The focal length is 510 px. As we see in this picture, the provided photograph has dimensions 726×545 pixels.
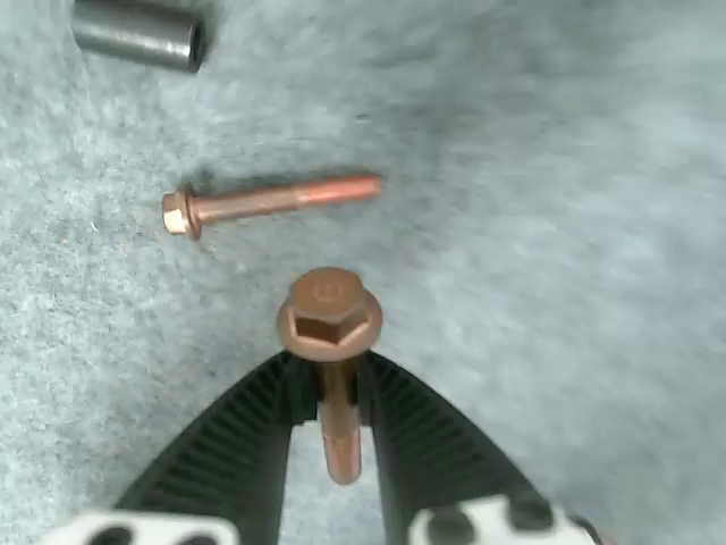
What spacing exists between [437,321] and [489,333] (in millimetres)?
24

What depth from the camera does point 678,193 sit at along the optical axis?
0.20 metres

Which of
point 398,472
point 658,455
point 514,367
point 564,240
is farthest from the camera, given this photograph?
point 658,455

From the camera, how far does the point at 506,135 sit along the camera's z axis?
0.18 metres

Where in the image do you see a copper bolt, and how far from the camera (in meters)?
(330,321), 0.096 meters

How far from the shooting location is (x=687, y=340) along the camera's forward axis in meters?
0.23

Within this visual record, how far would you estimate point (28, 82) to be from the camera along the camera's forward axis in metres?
0.17

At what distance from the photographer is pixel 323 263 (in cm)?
20.2

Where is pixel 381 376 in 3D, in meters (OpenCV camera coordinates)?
(0.005, 0.023, 0.113)

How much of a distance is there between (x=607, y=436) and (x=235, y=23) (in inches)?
9.30

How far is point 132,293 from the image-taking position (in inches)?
7.91

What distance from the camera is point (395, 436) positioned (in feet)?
0.31

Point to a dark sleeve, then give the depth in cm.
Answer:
(142, 34), 15.2 cm

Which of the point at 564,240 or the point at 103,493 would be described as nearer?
the point at 564,240

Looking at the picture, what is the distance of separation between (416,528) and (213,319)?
0.15m

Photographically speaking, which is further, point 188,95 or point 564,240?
point 564,240

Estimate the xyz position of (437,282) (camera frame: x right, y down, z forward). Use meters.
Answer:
(0.031, 0.004, 0.208)

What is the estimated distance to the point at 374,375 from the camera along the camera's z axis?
0.11 meters

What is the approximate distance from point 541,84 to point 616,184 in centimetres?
5.0
